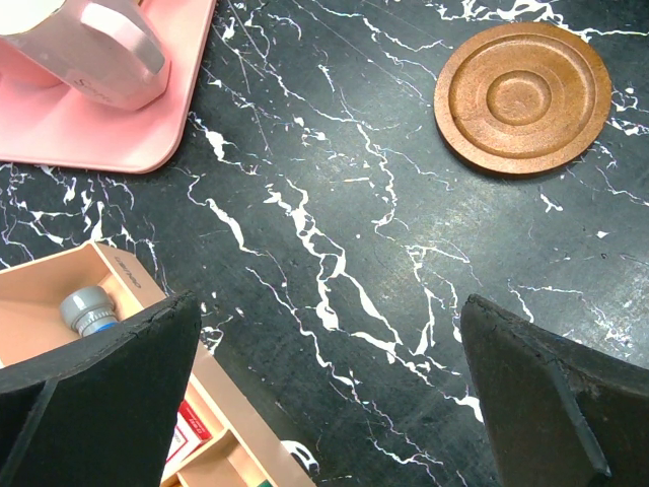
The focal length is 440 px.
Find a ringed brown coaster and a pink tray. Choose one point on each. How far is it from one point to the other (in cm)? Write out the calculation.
Ringed brown coaster: at (524, 86), depth ≈ 28.9 cm
Pink tray: at (34, 126), depth ≈ 38.7 cm
Gap in the image plane ≈ 39.4 cm
Depth gap = 38.7 − 28.9 = 9.8 cm
Total distance = √(gap in the image plane² + depth gap²) = √(39.4² + 9.8²) = 40.6 cm
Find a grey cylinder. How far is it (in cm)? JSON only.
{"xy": [88, 315], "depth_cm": 30.5}
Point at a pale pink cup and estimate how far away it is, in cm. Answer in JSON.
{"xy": [10, 63], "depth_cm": 34.7}
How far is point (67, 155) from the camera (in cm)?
37.1
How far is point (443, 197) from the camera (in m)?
0.29
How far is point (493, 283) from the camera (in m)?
0.27
